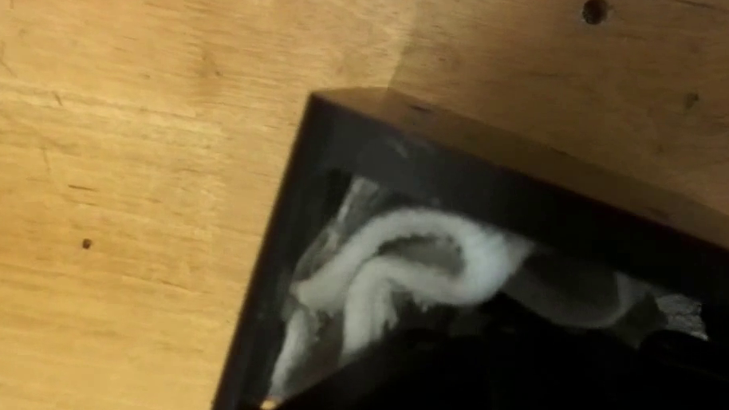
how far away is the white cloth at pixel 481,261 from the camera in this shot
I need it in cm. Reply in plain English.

The depth of the white cloth at pixel 481,261 is 13.4cm.

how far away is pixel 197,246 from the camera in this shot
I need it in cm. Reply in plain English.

The depth of pixel 197,246 is 25.2cm.

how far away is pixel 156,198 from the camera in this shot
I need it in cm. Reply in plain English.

The depth of pixel 156,198 is 25.0cm.

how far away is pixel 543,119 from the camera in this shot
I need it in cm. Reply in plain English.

The depth of pixel 543,119 is 22.0cm.

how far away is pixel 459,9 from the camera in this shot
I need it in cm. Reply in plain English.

The depth of pixel 459,9 is 21.7cm.

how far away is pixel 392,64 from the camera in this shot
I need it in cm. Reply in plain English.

The depth of pixel 392,64 is 22.5cm.

